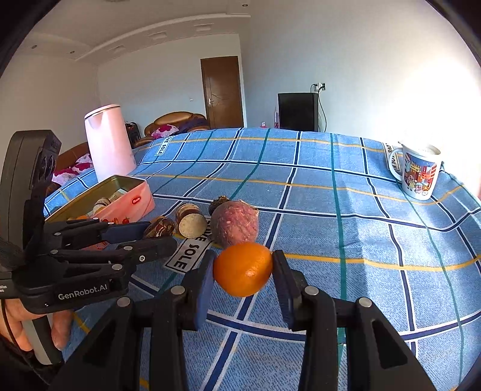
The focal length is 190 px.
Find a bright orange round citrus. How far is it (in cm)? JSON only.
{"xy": [243, 268], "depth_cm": 10.0}
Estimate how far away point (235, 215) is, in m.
0.17
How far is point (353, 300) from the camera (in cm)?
11.8
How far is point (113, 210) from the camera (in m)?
0.21
